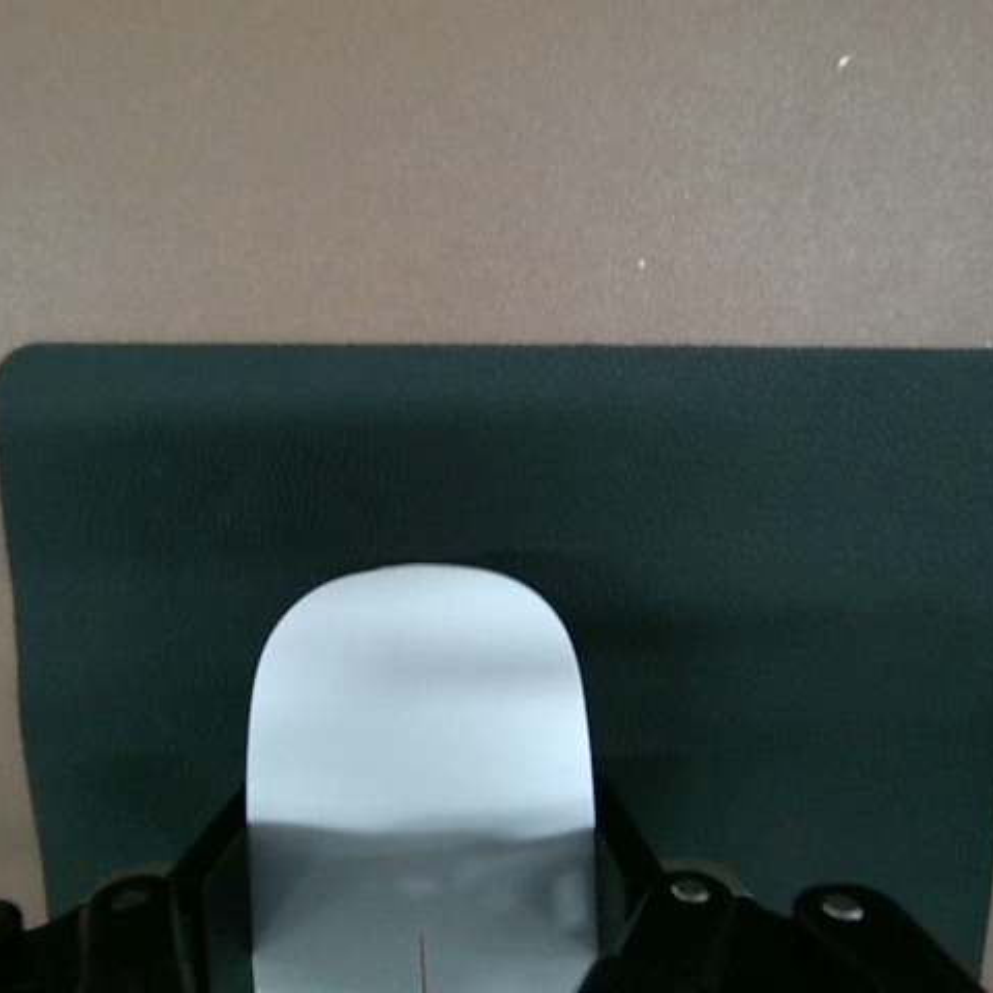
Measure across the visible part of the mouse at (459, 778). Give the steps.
Actual size ≈ 6.0 cm
Edges: (247, 778), (592, 778)
Size in pixels = 592 - 247 = 345 px
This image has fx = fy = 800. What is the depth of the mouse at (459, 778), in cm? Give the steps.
Depth = focal length * actual size / size in pixels = 800 * 6.0 / 345 = 13.9 cm
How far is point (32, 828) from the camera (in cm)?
17.9
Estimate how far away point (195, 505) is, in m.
0.163
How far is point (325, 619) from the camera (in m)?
0.143
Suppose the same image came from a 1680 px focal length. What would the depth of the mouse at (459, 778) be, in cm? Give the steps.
Depth = focal length * actual size / size in pixels = 1680 * 6.0 / 345 = 29.2 cm
